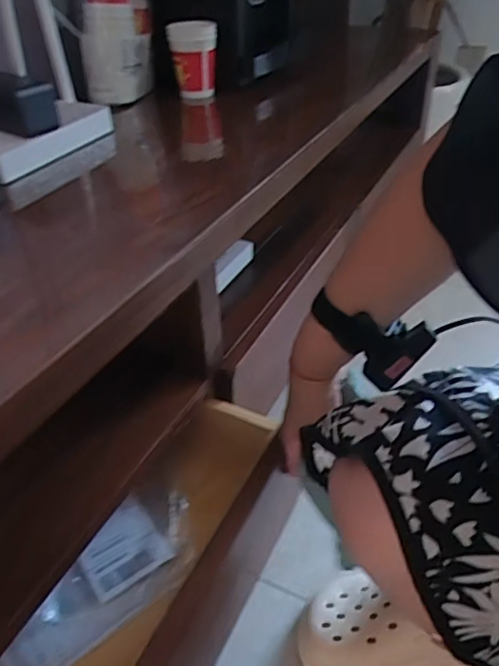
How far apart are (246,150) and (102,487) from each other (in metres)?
0.69

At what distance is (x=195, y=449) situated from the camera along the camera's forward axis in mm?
645

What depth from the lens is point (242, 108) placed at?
93.6 cm

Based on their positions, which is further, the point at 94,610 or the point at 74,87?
the point at 74,87

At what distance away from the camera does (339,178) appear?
156.6cm

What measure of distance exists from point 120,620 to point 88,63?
0.76 metres

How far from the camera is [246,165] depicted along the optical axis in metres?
1.00

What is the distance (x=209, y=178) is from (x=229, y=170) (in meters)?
0.04

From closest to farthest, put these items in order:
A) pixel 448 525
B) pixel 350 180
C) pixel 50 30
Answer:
pixel 448 525 → pixel 50 30 → pixel 350 180

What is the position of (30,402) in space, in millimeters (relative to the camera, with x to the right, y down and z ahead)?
(-138, 44, 338)

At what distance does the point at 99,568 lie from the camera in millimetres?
571

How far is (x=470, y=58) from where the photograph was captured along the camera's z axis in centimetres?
191.4

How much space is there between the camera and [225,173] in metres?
0.99

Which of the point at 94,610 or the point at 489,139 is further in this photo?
the point at 94,610

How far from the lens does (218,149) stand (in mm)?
946

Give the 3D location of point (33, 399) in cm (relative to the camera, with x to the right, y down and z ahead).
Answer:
(-13.7, 4.2, 33.9)

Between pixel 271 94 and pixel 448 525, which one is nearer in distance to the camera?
pixel 448 525

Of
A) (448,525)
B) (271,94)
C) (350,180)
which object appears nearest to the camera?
(448,525)

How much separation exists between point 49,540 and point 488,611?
35.4cm

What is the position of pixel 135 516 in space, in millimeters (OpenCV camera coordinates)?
(-131, 211, 619)

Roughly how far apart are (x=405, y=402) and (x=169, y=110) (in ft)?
2.48

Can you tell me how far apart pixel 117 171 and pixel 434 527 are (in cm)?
78.7

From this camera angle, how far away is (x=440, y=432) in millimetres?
291
